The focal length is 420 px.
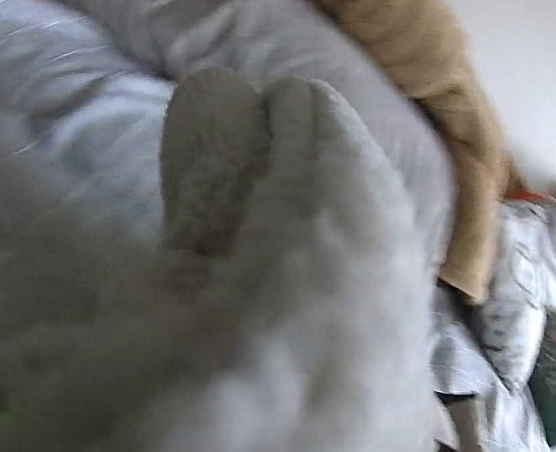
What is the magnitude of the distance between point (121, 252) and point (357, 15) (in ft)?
1.543

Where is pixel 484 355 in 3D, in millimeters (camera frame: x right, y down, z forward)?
(384, 232, 674)

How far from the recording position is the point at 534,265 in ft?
2.579

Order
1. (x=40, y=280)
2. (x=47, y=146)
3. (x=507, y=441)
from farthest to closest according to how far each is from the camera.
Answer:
(x=507, y=441), (x=47, y=146), (x=40, y=280)

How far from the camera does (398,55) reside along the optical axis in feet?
1.843

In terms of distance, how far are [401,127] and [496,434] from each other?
45.8 cm

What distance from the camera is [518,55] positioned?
0.973 m

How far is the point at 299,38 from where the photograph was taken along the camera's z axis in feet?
1.720

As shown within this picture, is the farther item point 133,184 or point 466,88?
point 466,88

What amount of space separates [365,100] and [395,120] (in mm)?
56

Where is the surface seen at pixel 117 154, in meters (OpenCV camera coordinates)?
(-0.159, -0.074, 0.390)

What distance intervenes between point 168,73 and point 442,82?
0.392m

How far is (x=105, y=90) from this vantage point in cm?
40.8

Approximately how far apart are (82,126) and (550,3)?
3.988ft

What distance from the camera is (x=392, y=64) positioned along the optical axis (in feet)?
1.888

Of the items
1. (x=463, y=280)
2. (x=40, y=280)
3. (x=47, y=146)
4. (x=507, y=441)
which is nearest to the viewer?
(x=40, y=280)

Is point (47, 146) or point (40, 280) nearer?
point (40, 280)

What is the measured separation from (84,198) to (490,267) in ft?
1.997

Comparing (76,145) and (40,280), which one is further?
(76,145)

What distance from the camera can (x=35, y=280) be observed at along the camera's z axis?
0.801 ft

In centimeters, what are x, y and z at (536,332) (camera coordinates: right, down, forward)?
(51.9, 20.2, 69.7)

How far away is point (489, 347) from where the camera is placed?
2.271 feet

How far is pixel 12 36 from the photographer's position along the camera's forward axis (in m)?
0.367
